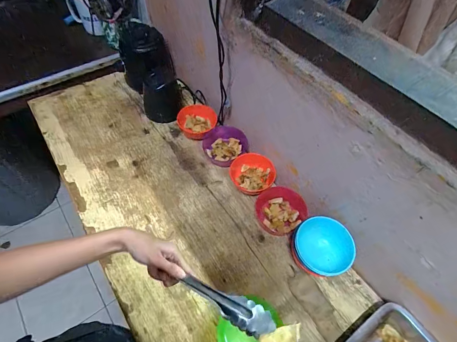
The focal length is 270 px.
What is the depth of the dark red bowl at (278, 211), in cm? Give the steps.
Opposite edges: (255, 211), (308, 211)
Actual size ≈ 12.3 cm
Size in the image = 308 - 255 = 53 px
Distance = focal length · actual size / size in the image = 270 · 12.3 / 53 = 62.7 cm
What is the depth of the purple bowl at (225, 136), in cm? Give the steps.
Opposite edges: (209, 158), (243, 132)
Actual size ≈ 11.7 cm
Size in the image = √((243 - 209)² + (158 - 132)²) = 43 px
Distance = focal length · actual size / size in the image = 270 · 11.7 / 43 = 73.5 cm
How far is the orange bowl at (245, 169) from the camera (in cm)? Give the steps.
Opposite edges: (228, 173), (276, 173)
Actual size ≈ 12.0 cm
Size in the image = 276 - 228 = 48 px
Distance = focal length · actual size / size in the image = 270 · 12.0 / 48 = 67.5 cm
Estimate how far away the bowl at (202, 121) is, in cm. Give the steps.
Opposite edges: (176, 121), (217, 121)
Actual size ≈ 11.6 cm
Size in the image = 217 - 176 = 41 px
Distance = focal length · actual size / size in the image = 270 · 11.6 / 41 = 76.4 cm
